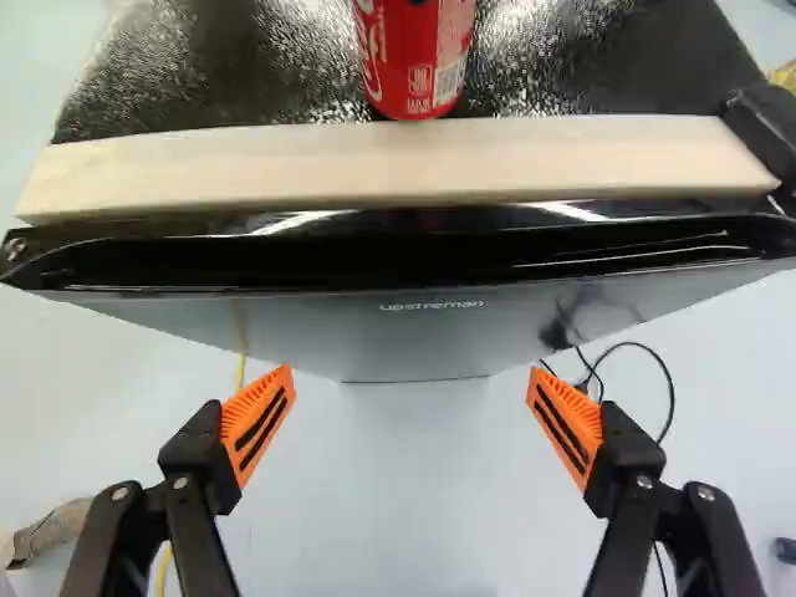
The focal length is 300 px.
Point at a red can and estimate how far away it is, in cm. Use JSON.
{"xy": [418, 56], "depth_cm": 13.9}
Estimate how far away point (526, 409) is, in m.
0.897
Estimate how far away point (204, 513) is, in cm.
9.5
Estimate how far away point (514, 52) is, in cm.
19.1
